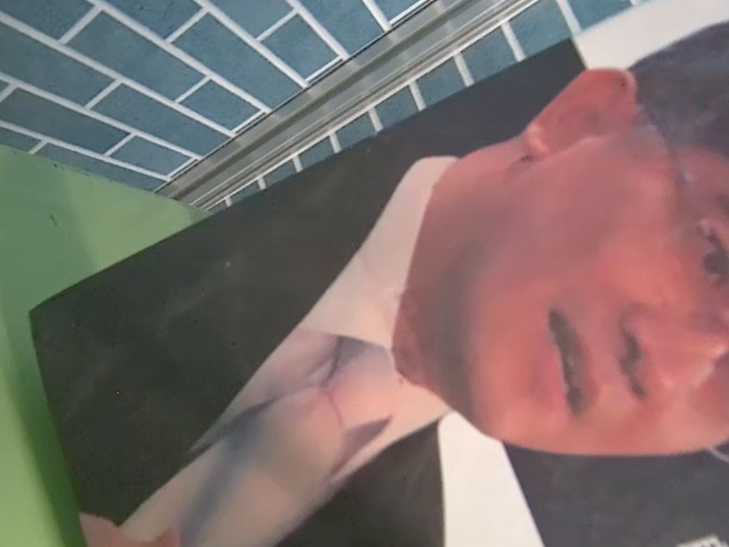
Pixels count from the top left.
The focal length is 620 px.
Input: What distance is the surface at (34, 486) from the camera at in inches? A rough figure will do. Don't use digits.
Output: five inches
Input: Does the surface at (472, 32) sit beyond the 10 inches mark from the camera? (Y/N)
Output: Y
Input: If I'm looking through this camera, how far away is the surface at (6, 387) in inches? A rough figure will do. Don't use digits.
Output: five inches
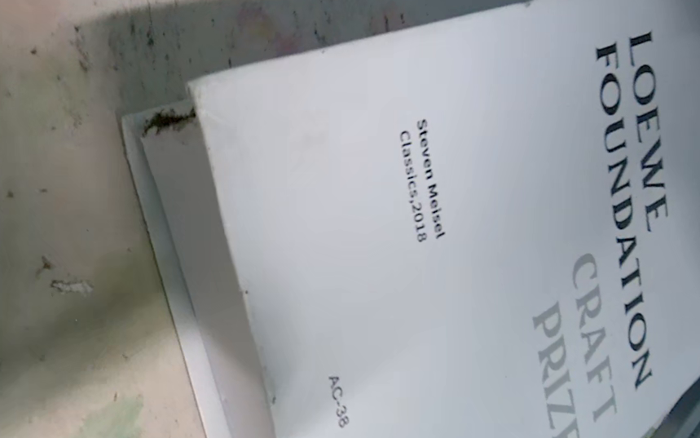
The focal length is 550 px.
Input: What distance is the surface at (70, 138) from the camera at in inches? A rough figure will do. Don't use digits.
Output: five inches
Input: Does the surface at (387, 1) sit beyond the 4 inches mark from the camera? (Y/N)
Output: Y
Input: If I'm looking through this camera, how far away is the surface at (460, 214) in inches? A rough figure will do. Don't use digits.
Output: seven inches
